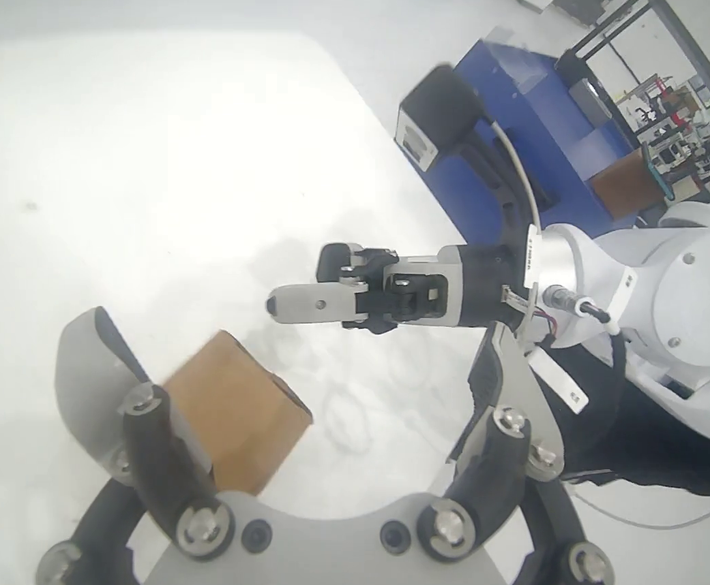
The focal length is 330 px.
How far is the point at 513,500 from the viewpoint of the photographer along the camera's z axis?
2.64 inches

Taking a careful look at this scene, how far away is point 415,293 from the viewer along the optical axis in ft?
0.633

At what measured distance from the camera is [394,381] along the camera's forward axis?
35.9cm

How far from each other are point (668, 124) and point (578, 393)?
5768 mm

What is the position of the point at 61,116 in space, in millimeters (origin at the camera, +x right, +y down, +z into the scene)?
(-265, -162, 269)

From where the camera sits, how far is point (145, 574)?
0.183 metres

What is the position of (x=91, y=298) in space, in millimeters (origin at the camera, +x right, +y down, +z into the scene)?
(-201, 4, 230)

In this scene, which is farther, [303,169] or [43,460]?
[303,169]

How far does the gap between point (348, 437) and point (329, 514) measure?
0.066 metres

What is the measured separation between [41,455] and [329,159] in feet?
1.383

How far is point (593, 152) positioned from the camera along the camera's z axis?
747 millimetres

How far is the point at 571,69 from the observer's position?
828 millimetres

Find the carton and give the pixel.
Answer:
(232,413)

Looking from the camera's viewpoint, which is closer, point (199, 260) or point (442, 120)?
point (442, 120)

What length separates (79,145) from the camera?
0.268 meters

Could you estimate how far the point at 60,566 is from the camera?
0.054 m

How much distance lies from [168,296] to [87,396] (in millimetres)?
215

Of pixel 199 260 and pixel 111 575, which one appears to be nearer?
pixel 111 575
